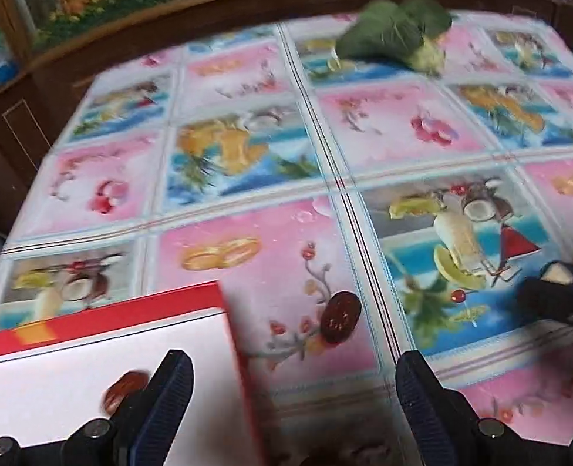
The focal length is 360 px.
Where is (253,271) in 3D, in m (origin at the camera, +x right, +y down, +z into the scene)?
(-0.020, 0.023, 0.220)

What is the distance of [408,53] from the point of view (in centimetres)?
35.5

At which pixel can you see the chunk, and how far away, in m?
(559,272), 0.141 m

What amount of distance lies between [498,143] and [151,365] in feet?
1.033

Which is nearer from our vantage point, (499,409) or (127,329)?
(499,409)

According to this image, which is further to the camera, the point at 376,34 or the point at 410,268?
the point at 376,34

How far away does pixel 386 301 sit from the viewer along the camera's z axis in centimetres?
19.4

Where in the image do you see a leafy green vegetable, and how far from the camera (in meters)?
[391, 33], 0.350 meters

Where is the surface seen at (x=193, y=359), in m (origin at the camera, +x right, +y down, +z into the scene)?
(-0.050, 0.066, 0.180)

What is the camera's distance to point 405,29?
34.1cm

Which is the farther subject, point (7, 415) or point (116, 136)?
point (116, 136)

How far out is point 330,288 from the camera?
20.5 cm

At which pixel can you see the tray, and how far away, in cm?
[205,362], 17.8 cm

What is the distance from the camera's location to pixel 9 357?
7.05 inches

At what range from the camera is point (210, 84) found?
0.405 m

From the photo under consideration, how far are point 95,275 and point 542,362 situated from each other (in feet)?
0.961

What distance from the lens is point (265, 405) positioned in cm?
16.5

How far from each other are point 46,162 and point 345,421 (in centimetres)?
39.1

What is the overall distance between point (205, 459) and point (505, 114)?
14.99 inches

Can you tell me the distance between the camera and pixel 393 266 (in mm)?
209
